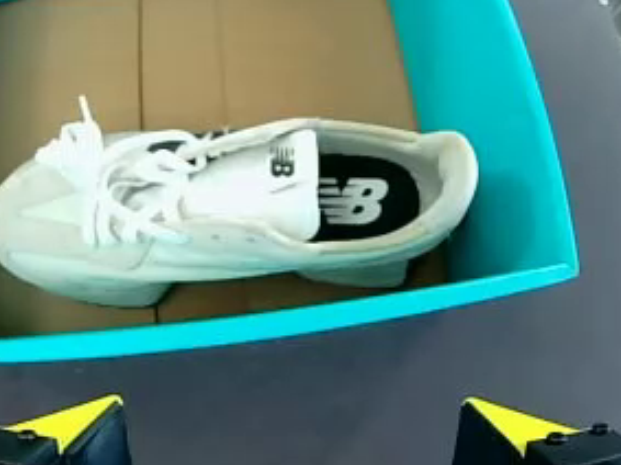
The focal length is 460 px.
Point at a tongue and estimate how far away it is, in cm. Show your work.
Location: (266, 183)
Edges: (189, 185), (317, 185)
Apparent span = 317 - 189 = 128 px
Real span ≈ 6.2 cm
Distance = focal length · real span / apparent span = 460 · 6.2 / 128 = 22.3 cm
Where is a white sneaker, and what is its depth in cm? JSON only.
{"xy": [110, 220], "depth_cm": 22.0}
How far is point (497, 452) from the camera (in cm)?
8.6
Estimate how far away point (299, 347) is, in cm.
31.1
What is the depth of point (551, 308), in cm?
34.6
